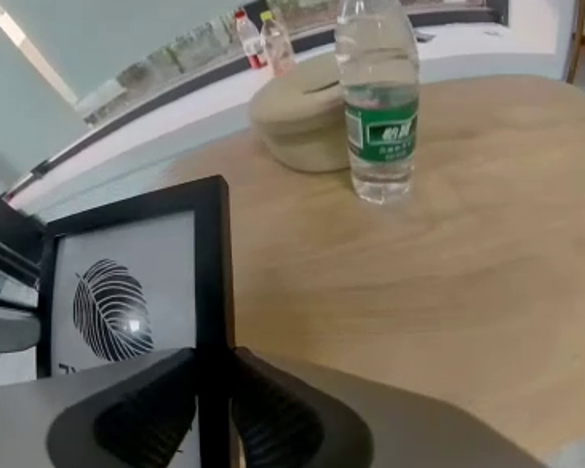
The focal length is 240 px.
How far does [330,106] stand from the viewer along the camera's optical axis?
0.841 ft

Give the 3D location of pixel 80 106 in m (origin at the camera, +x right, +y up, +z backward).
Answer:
(-1.052, 0.693, -0.850)

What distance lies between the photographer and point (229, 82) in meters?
0.905

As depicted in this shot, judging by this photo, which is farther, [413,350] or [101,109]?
[101,109]

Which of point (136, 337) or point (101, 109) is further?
point (101, 109)

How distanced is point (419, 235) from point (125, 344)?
0.276 m

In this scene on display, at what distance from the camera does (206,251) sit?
0.113 metres

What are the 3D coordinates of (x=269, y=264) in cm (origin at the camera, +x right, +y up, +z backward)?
(-2.5, -3.4, -27.6)

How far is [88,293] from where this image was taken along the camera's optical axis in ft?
0.351

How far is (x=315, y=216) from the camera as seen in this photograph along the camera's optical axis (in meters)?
0.301

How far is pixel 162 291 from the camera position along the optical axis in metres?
0.109

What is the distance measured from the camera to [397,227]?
27.0cm

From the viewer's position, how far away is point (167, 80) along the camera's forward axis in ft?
3.124

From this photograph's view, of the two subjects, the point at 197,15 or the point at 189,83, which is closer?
the point at 197,15

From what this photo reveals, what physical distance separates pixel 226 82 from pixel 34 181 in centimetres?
186.8

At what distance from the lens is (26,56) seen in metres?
0.522

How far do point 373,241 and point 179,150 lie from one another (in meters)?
0.887

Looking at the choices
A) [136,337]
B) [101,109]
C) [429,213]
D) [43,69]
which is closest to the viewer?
[136,337]

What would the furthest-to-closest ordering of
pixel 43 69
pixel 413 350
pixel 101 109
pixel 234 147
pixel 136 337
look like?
pixel 101 109 > pixel 43 69 > pixel 234 147 > pixel 413 350 > pixel 136 337

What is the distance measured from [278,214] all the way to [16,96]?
1.635 metres

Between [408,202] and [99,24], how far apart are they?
3.925 feet

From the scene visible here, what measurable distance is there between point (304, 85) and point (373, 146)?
0.560 feet

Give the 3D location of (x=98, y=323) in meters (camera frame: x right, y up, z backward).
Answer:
(-0.106, -0.054, -0.104)
